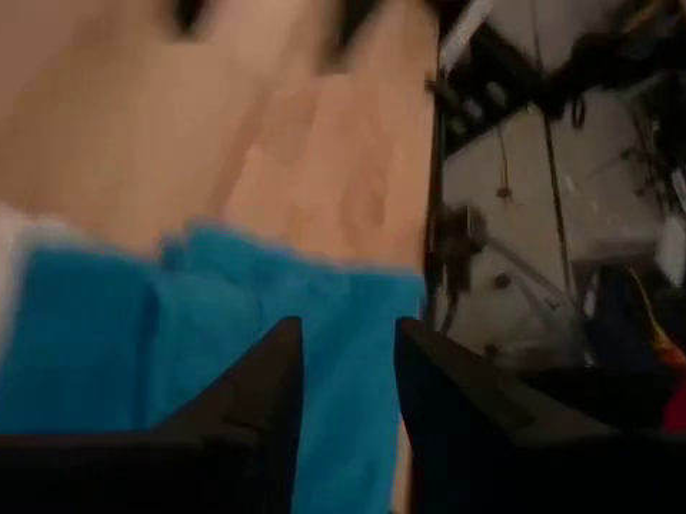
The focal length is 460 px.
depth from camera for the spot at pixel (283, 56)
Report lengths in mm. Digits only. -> 439
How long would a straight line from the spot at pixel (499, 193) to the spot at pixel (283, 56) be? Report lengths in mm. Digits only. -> 2235
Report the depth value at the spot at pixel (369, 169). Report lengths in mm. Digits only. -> 458
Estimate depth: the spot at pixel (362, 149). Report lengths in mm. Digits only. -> 463
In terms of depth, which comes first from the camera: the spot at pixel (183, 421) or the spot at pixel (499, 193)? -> spot at pixel (183, 421)
